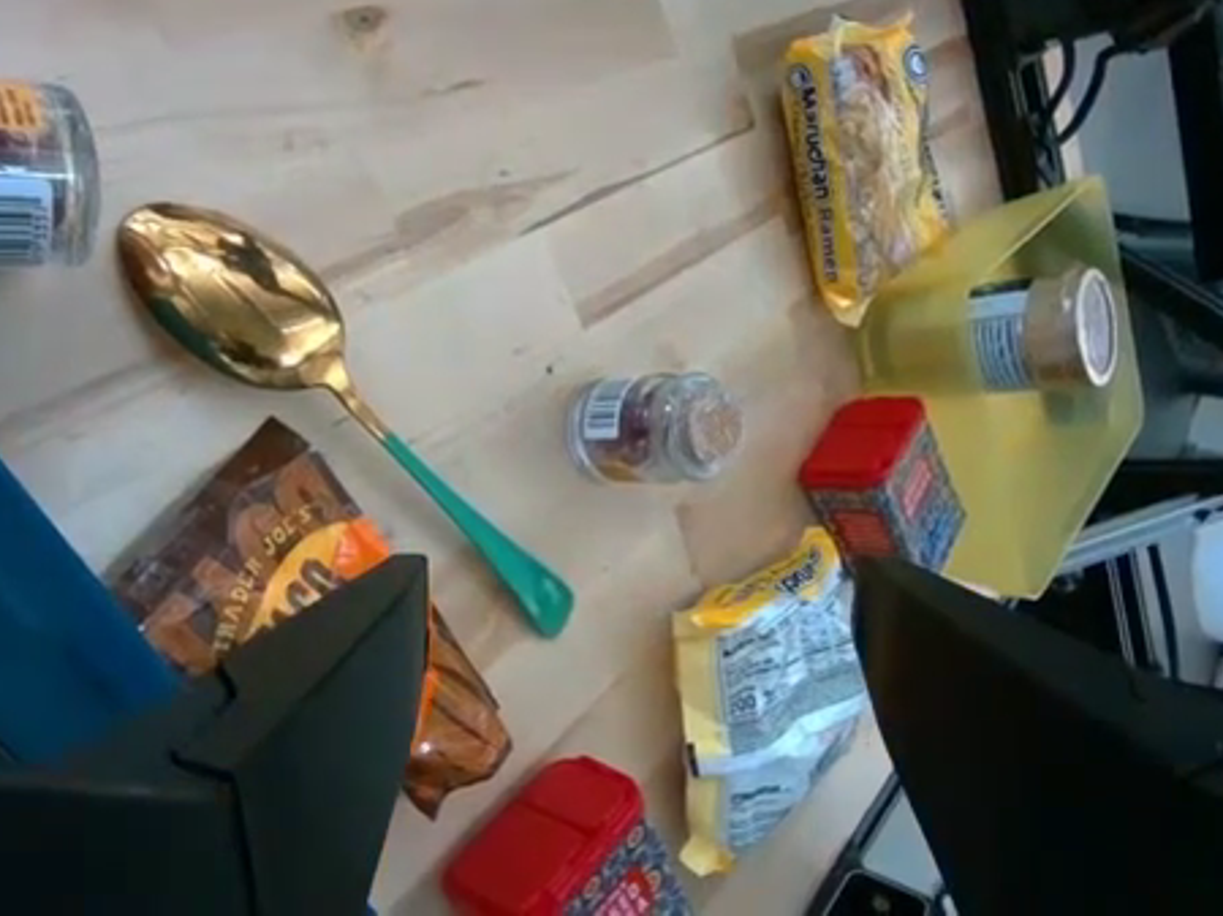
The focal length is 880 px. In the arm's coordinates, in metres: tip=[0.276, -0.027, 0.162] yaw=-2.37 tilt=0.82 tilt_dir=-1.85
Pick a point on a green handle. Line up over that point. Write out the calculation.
Green handle: pixel (542, 591)
Where the gripper would land: (177, 519)
Error right in the picture ≈ 0.128 m
Error up in the picture ≈ -0.031 m
Picture right, in the arm's axes = (cos(yaw), sin(yaw)) = (cos(-2.37), sin(-2.37)) = (-0.717, -0.697)
Picture up, in the arm's axes = (-sin(yaw), cos(yaw)) = (0.697, -0.717)
Move = error right × picture right + error up × picture up = 0.128 × (-0.717, -0.697) + (-0.031) × (0.697, -0.717) = (-0.113, -0.067) m
New position = tip + move = (0.276, -0.027) + (-0.113, -0.067) = (0.163, -0.094) m
Length of the move = √((-0.113)² + (-0.067)²) = 0.131 m
Lined up before moving (within 0.02 m)? 0.131 ≥ 0.02, so no
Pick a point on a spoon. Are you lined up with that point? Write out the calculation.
Spoon: pixel (232, 294)
Where the gripper would land: (177, 519)
Error right in the picture ≈ 0.012 m
Error up in the picture ≈ 0.061 m
Picture right, in the arm's axes = (cos(yaw), sin(yaw)) = (cos(-2.37), sin(-2.37)) = (-0.717, -0.697)
Picture up, in the arm's axes = (-sin(yaw), cos(yaw)) = (0.697, -0.717)
Move = error right × picture right + error up × picture up = 0.012 × (-0.717, -0.697) + 0.061 × (0.697, -0.717) = (0.034, -0.052) m
New position = tip + move = (0.276, -0.027) + (0.034, -0.052) = (0.310, -0.079) m
Length of the move = √(0.034² + (-0.052)²) = 0.062 m
Lined up (within 0.02 m)? 0.062 ≥ 0.02, so no
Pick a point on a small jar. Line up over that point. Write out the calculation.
Small jar: pixel (656, 425)
Where the gripper would land: (177, 519)
Error right in the picture ≈ 0.152 m
Error up in the picture ≈ 0.028 m
Picture right, in the arm's axes = (cos(yaw), sin(yaw)) = (cos(-2.37), sin(-2.37)) = (-0.717, -0.697)
Picture up, in the arm's axes = (-sin(yaw), cos(yaw)) = (0.697, -0.717)
Move = error right × picture right + error up × picture up = 0.152 × (-0.717, -0.697) + 0.028 × (0.697, -0.717) = (-0.089, -0.126) m
New position = tip + move = (0.276, -0.027) + (-0.089, -0.126) = (0.187, -0.153) m
Length of the move = √((-0.089)² + (-0.126)²) = 0.154 m
Lined up before moving (within 0.02 m)? 0.154 ≥ 0.02, so no
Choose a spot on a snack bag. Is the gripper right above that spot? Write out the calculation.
Snack bag: pixel (873, 205)
Where the gripper would land: (177, 519)
Error right in the picture ≈ 0.320 m
Error up in the picture ≈ 0.141 m
Picture right, in the arm's axes = (cos(yaw), sin(yaw)) = (cos(-2.37), sin(-2.37)) = (-0.717, -0.697)
Picture up, in the arm's axes = (-sin(yaw), cos(yaw)) = (0.697, -0.717)
Move = error right × picture right + error up × picture up = 0.320 × (-0.717, -0.697) + 0.141 × (0.697, -0.717) = (-0.131, -0.324) m
New position = tip + move = (0.276, -0.027) + (-0.131, -0.324) = (0.145, -0.351) m
Length of the move = √((-0.131)² + (-0.324)²) = 0.349 m
Lined up (within 0.02 m)? 0.349 ≥ 0.02, so no
